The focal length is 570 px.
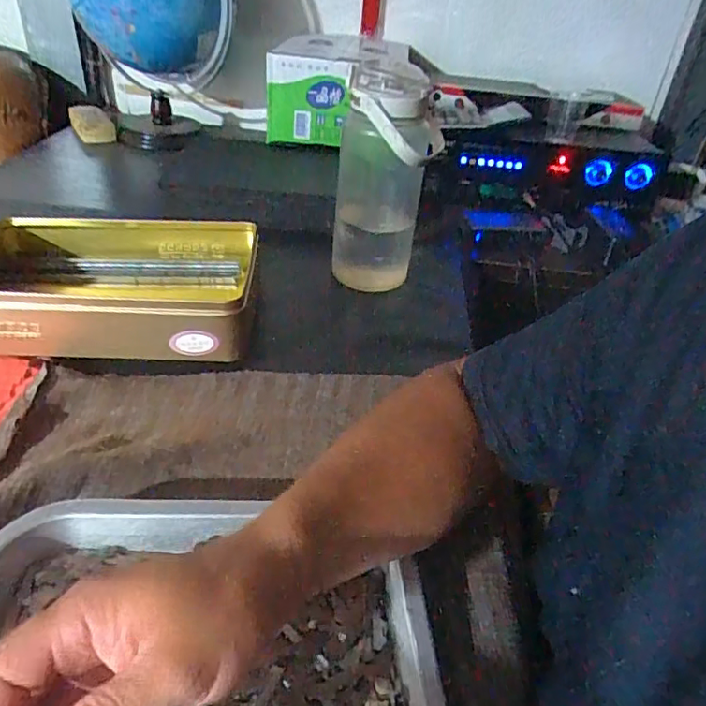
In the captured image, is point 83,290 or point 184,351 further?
point 83,290

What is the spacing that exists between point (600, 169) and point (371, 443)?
0.841 m

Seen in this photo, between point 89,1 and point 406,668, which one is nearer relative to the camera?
point 406,668

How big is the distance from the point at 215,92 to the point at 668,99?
1024 millimetres

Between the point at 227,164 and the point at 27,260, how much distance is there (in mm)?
477

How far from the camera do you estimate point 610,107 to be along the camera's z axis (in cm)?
113.2

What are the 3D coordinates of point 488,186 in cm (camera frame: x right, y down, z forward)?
(23.4, -28.7, 98.0)

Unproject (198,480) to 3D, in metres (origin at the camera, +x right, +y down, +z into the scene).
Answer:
(-0.121, 0.100, 0.442)

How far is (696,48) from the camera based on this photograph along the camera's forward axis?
117.5cm

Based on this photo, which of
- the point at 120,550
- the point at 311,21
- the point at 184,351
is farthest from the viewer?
the point at 311,21

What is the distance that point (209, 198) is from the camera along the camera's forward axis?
42.61 inches

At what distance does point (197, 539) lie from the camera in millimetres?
379

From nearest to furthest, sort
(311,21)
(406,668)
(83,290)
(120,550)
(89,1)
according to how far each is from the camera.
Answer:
(406,668) → (120,550) → (83,290) → (89,1) → (311,21)

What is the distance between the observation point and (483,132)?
992 millimetres

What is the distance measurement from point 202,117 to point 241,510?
1.352 meters

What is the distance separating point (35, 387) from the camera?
1.621 feet

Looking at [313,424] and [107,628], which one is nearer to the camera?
[107,628]

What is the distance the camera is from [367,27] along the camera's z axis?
3.744 ft

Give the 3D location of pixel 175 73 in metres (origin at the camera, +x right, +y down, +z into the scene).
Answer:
(-0.397, -0.626, 1.271)

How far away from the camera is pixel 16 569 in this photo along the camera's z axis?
343mm

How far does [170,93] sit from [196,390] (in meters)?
1.092

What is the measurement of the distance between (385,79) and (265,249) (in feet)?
0.917

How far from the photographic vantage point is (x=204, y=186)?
1.058 m
